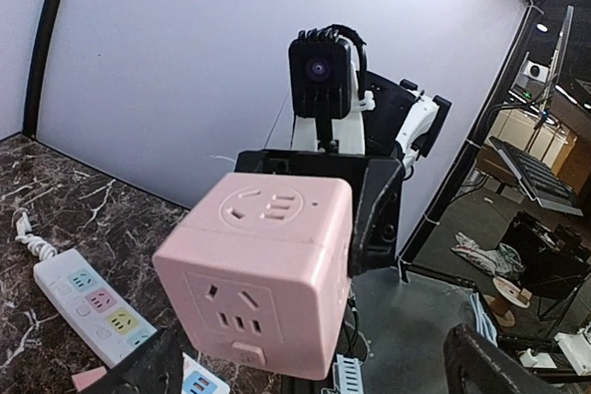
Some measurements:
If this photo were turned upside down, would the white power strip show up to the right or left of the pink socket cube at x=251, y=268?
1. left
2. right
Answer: 2.
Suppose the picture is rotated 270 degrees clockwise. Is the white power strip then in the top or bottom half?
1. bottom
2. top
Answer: 1.
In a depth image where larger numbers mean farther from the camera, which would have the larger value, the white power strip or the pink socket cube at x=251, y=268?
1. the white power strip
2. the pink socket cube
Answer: 1.
